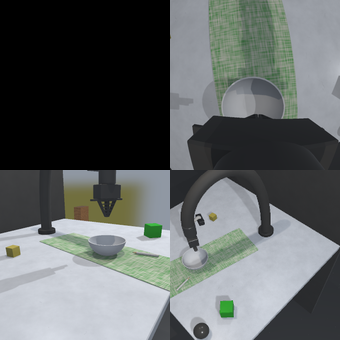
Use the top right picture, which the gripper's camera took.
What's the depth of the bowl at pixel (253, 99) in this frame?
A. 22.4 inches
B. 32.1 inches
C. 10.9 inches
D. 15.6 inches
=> C
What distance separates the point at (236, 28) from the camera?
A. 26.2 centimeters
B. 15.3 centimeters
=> A
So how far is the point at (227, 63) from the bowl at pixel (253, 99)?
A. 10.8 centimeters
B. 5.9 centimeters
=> A
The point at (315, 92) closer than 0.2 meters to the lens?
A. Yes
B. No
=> B
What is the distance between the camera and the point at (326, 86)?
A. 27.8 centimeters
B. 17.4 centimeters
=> A
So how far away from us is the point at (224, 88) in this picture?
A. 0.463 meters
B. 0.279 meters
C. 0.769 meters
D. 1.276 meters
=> B
